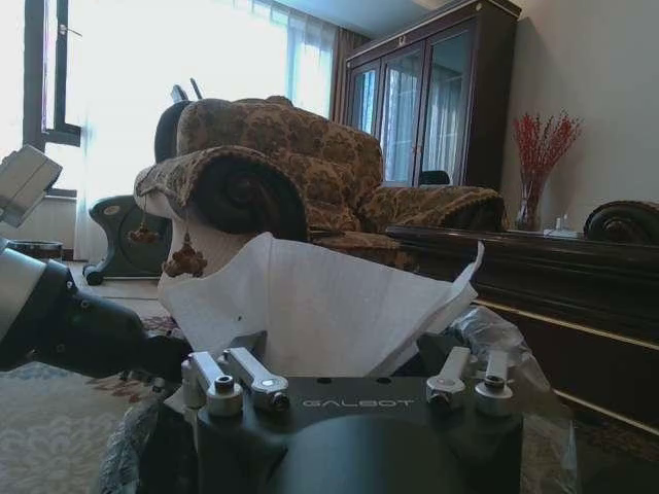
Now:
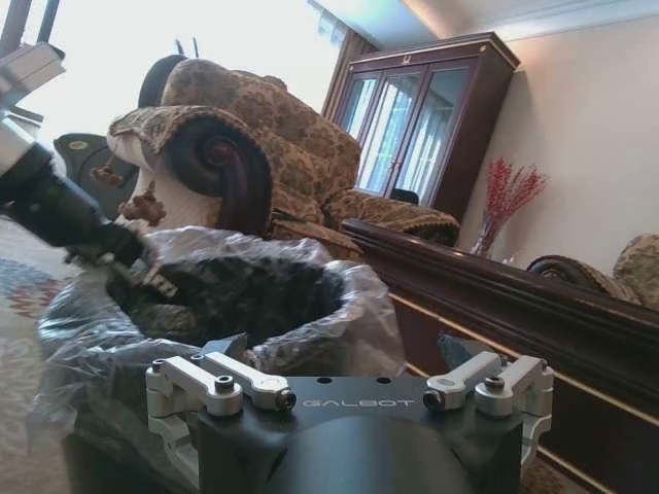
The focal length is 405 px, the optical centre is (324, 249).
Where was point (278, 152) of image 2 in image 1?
[299, 170]
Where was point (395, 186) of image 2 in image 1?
[422, 170]
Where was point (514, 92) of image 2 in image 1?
[522, 41]
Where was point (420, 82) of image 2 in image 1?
[421, 59]
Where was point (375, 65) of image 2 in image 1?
[371, 55]
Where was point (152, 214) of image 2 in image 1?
[194, 266]
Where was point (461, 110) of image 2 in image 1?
[471, 75]
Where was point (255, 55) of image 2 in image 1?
[253, 78]
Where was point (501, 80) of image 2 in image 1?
[506, 33]
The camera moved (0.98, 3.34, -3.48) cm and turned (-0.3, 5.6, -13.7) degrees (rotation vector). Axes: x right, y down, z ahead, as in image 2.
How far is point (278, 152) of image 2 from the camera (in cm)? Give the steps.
In image 1: (299, 170)
Lens distortion: small
Corrected for the turn = (299, 170) rotated by (0.3, -5.6, 13.7) degrees = (279, 159)
Shift in y = 159 - 152 = 7 px, too small to triangulate
Depth: about 166.1 cm
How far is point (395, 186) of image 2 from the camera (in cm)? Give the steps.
In image 1: (422, 170)
Lens distortion: small
Corrected for the turn = (422, 170) rotated by (0.3, -5.6, 13.7) degrees = (397, 190)
Shift in y = 190 - 186 = 4 px, too small to triangulate
Depth: about 320.8 cm
